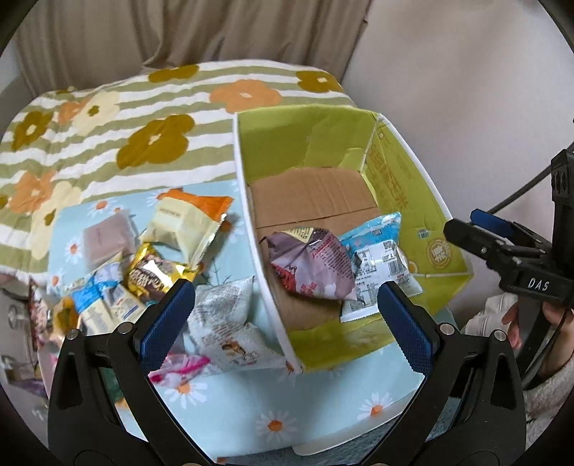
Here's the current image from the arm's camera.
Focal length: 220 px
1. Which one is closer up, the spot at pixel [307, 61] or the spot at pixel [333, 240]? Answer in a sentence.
Of the spot at pixel [307, 61] and the spot at pixel [333, 240], the one in front from the camera's view is the spot at pixel [333, 240].
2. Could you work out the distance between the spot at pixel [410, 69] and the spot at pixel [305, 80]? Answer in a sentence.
Measured in 3D, the distance from the spot at pixel [410, 69] to the spot at pixel [305, 80] is 51.4 cm.
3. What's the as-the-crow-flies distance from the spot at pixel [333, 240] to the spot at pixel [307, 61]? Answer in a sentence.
From the spot at pixel [333, 240] to the spot at pixel [307, 61] it is 138.9 cm.
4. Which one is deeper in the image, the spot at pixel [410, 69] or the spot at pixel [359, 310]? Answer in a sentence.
Between the spot at pixel [410, 69] and the spot at pixel [359, 310], the one that lies farther from the camera is the spot at pixel [410, 69].
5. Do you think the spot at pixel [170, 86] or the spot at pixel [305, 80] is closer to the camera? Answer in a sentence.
Between the spot at pixel [305, 80] and the spot at pixel [170, 86], the nearer to the camera turns out to be the spot at pixel [170, 86].
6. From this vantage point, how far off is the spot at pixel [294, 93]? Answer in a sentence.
The depth of the spot at pixel [294, 93] is 85.2 cm.
